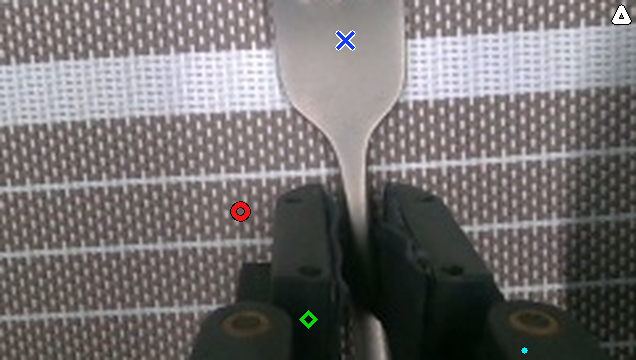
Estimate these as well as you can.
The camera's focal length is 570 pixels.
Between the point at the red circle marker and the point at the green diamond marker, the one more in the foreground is the point at the green diamond marker.
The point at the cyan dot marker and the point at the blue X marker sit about 6.3cm from each other.
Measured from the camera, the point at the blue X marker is 10.4cm away.
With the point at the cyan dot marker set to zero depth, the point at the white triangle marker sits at 4.4cm.
